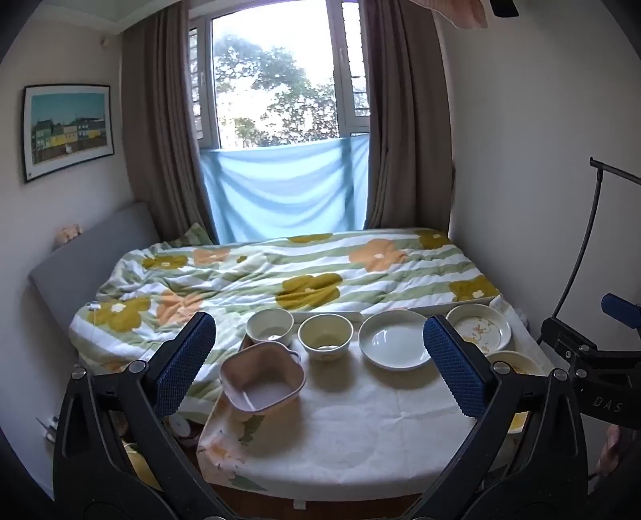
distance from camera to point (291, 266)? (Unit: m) ~1.23 metres
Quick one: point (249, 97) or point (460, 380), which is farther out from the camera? point (249, 97)
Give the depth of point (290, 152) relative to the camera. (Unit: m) ~1.57 metres
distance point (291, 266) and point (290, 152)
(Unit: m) ~0.81 metres
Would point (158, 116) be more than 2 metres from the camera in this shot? no
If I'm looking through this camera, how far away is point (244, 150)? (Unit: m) ~1.55 metres
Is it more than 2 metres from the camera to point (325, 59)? no
